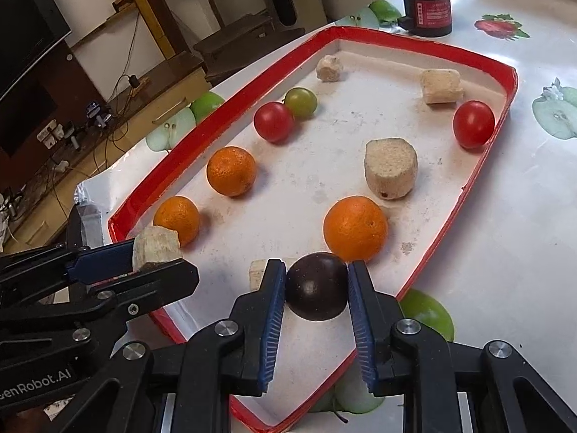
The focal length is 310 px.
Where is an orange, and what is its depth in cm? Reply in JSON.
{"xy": [354, 225], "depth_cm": 15.5}
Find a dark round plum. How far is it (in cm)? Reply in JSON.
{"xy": [318, 277], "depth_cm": 11.8}
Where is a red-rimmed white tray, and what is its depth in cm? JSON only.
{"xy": [318, 168], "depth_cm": 22.3}
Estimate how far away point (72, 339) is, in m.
0.07
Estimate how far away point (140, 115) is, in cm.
146.8
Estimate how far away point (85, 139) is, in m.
1.41
